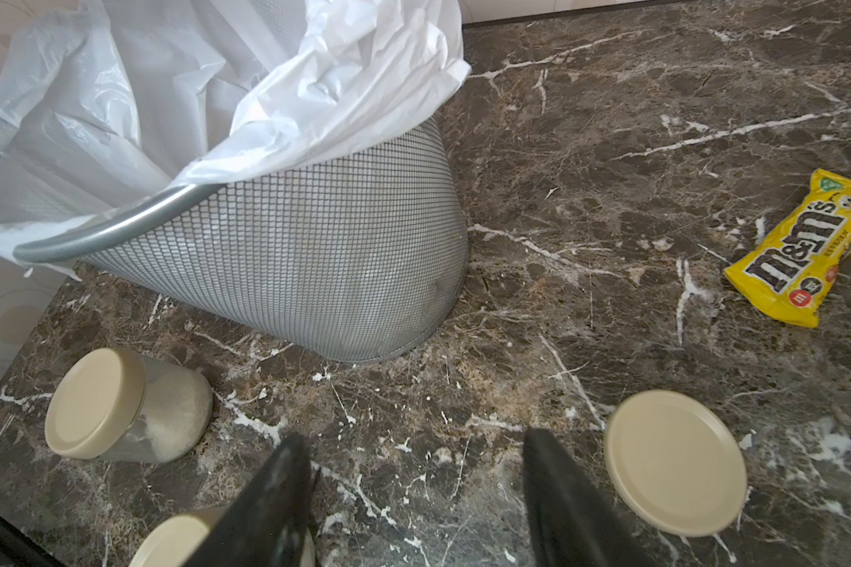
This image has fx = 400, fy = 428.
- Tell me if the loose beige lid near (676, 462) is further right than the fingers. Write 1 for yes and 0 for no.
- 1
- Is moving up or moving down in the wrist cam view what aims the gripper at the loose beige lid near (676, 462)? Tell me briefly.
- It's down.
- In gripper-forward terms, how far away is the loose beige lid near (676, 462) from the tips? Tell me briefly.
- The loose beige lid near (676, 462): 11.4 centimetres.
